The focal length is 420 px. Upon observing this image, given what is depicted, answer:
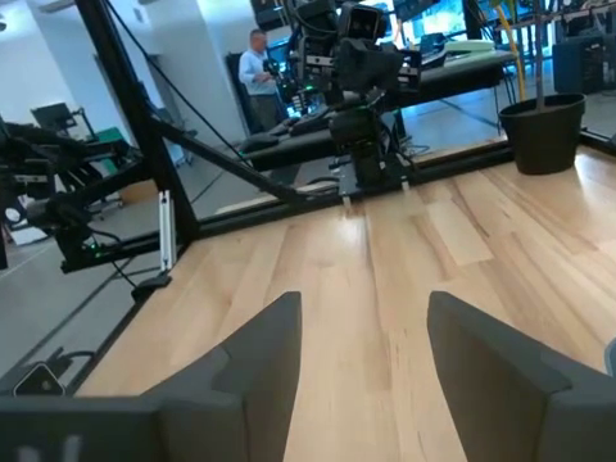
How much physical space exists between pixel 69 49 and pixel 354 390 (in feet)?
18.531

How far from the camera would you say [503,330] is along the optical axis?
0.080m

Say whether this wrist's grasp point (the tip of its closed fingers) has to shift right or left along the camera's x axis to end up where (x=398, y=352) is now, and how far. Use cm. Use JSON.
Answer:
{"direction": "right", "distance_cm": 6.2}

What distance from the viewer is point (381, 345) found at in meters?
0.372

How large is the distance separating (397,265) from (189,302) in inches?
11.26

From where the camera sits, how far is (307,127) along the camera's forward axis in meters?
1.203

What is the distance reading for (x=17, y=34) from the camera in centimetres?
454.5

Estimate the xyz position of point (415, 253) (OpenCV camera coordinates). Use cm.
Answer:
(13.4, 2.8, 51.3)

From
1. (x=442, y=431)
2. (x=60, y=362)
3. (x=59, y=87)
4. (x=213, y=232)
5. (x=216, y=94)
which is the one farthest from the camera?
(x=216, y=94)

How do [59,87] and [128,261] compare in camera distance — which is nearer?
[128,261]

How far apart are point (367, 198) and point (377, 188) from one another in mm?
33

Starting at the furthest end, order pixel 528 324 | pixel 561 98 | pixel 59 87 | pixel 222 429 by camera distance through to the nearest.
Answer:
1. pixel 59 87
2. pixel 561 98
3. pixel 528 324
4. pixel 222 429

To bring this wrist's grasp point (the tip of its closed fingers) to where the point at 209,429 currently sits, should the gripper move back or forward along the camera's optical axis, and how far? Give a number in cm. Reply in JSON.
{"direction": "back", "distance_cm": 6.4}

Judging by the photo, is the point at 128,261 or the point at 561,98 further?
the point at 128,261

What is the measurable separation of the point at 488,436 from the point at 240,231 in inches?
28.82

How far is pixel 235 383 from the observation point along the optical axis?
6.1 centimetres

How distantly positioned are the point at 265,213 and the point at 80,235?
37.8 cm

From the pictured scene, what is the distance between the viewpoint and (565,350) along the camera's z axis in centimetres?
30.1

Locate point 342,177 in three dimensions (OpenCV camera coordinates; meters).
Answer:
(0.069, -0.106, 0.829)

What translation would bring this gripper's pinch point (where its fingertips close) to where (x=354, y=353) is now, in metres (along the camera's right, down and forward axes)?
(0.026, 0.091, 0.266)

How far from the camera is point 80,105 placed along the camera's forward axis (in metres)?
4.898

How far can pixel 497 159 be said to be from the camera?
721 millimetres

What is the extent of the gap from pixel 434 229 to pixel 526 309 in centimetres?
21.6

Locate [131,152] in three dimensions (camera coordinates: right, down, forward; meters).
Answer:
(-0.325, -0.146, 0.790)

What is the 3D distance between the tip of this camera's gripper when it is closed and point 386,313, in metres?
0.319

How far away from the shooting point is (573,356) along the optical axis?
295 mm
